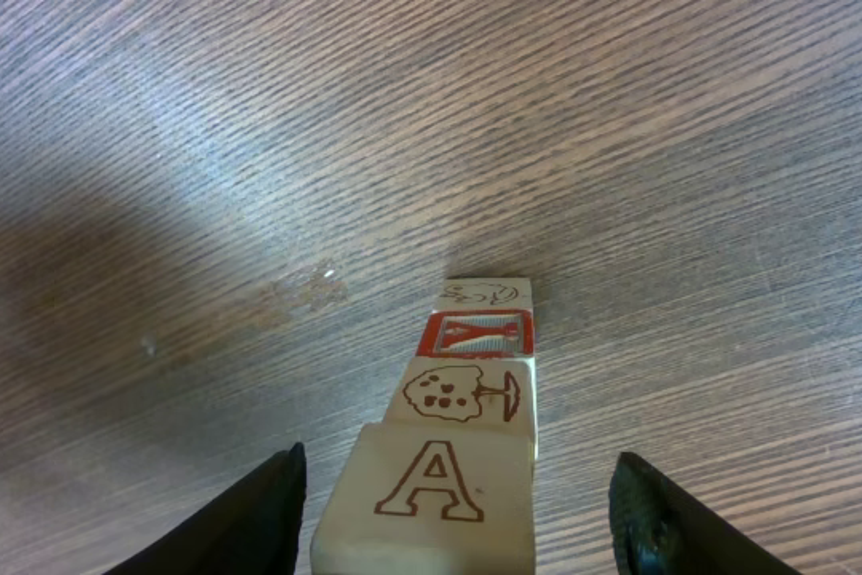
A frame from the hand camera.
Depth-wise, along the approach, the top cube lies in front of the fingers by 3.1 inches.
